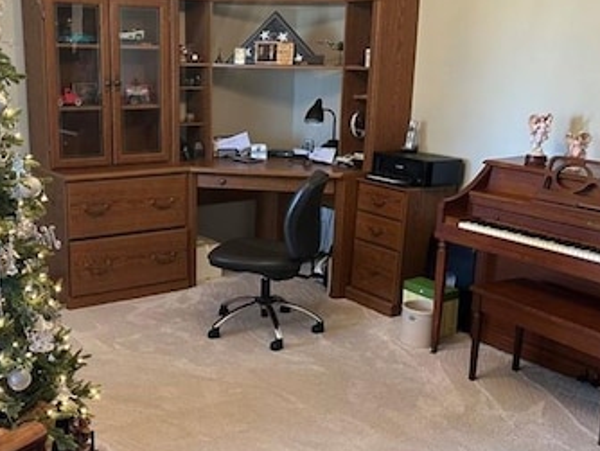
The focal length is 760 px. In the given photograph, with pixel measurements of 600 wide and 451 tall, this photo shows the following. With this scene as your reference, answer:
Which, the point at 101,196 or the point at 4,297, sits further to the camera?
the point at 101,196

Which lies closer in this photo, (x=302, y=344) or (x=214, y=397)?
(x=214, y=397)

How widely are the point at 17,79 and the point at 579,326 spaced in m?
2.23

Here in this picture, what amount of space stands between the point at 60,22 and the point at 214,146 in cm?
123

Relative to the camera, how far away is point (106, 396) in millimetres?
3178

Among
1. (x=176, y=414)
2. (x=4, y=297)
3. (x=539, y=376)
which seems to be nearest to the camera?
(x=4, y=297)

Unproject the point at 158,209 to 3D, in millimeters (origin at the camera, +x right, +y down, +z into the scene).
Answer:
(-820, -93, 4378)

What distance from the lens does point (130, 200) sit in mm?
4258

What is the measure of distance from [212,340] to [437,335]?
1120mm

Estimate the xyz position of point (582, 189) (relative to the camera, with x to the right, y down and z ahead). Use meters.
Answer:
(1.19, -0.15, 3.33)

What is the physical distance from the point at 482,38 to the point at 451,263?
1201 mm

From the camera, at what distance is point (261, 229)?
17.6 ft

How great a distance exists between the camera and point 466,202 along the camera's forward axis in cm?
371

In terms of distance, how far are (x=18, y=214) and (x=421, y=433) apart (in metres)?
1.75

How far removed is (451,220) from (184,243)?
1.65m

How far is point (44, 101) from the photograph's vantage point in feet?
13.4

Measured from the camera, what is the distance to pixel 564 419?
10.6ft

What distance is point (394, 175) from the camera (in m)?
4.24

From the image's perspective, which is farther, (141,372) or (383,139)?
(383,139)

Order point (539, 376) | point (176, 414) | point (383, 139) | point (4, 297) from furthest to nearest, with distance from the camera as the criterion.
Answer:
point (383, 139) → point (539, 376) → point (176, 414) → point (4, 297)

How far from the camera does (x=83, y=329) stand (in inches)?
153

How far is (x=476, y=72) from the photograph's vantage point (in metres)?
4.17

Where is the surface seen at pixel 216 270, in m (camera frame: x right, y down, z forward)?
(-0.53, 0.28, 4.77)
